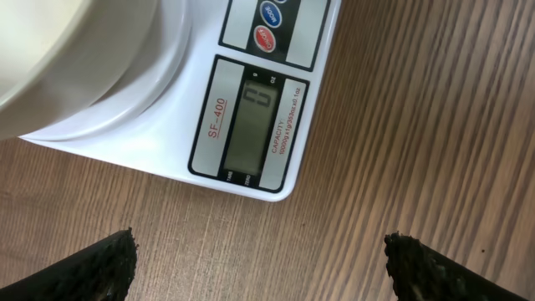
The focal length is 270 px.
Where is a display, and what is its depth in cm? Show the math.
Location: (259, 94)
Edges: (241, 172), (261, 84)
Apparent size = sqrt((261 - 241)**2 + (172 - 84)**2) = 90 px
Real size ~ 5.1 cm
Depth = focal length * real size / apparent size = 270 * 5.1 / 90 = 15.3 cm
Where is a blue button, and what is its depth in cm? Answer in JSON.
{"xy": [270, 12], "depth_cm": 15.2}
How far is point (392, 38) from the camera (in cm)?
17.0
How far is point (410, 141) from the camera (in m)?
0.173
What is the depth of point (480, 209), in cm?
17.5
